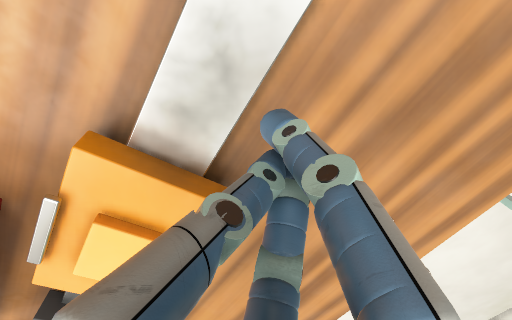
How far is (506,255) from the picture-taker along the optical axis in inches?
67.70

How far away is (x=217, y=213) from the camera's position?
0.263ft

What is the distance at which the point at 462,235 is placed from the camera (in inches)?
62.02

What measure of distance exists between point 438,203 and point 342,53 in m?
0.203

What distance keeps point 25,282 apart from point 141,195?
9.29 inches

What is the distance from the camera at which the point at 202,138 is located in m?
0.212

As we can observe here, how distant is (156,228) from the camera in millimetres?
226

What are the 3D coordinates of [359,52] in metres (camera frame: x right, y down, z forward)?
(0.075, -0.078, 0.197)

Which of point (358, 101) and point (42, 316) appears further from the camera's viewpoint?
point (42, 316)

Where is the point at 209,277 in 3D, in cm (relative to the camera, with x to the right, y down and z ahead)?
(-1.2, 3.0, 6.9)

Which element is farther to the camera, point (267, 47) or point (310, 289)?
point (310, 289)

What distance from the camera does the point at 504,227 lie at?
156.3 cm

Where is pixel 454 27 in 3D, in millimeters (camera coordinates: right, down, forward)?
(140, -94, 193)

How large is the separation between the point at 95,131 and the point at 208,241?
19.0cm

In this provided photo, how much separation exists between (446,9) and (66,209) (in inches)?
12.15

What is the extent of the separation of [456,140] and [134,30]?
0.278 meters

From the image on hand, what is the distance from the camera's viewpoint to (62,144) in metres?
0.220

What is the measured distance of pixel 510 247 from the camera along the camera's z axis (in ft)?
5.496

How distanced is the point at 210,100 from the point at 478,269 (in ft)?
7.566

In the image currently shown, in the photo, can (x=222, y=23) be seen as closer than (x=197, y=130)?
Yes

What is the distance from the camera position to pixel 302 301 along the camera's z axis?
0.378 meters

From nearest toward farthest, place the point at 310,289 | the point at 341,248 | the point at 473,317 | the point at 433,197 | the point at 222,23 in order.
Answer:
1. the point at 341,248
2. the point at 222,23
3. the point at 433,197
4. the point at 310,289
5. the point at 473,317

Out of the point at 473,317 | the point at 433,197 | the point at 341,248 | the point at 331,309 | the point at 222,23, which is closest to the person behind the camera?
the point at 341,248
